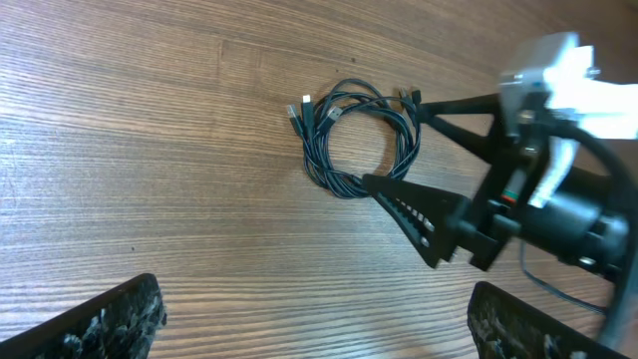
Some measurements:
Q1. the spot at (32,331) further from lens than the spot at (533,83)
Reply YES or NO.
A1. NO

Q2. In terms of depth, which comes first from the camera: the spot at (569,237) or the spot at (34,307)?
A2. spot at (569,237)

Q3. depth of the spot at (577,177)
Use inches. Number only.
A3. 7.5

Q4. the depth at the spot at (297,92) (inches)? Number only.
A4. 13.3

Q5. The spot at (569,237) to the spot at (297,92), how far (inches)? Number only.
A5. 10.2

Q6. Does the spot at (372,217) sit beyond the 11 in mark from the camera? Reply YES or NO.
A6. YES

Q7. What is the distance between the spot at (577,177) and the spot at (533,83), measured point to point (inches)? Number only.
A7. 2.9

